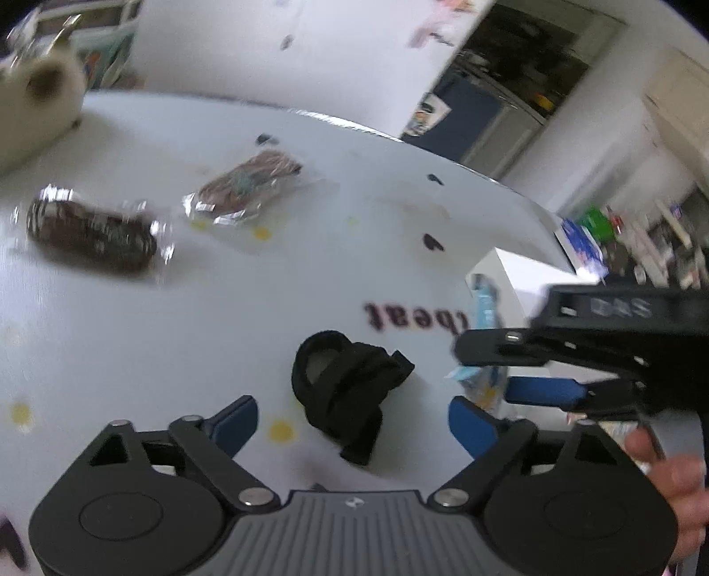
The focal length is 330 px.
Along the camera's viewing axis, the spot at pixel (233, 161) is 11.5 in out.
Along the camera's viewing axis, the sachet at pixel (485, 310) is 6.8 in out.
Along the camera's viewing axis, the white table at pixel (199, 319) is 7.7 in out.
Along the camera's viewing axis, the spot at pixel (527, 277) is 14.4 in out.
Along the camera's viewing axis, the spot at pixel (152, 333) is 6.9 in out.
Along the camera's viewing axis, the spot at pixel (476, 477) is 2.6 in out.
